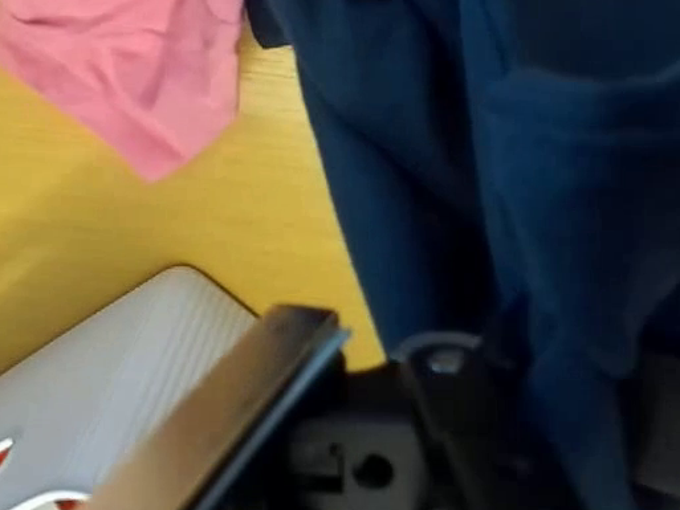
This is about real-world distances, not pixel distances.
The vector from the spot at pixel x=8, y=379 to the spot at pixel x=227, y=54 has a length of twenty-nine centimetres.
The spot at pixel x=227, y=54 appears at a camera distance of forty-four centimetres.
From the viewpoint of this photo, the spot at pixel x=68, y=407 is fifty centimetres away.
In this image, the depth of the spot at pixel x=8, y=379 is roughly sixty-one centimetres.
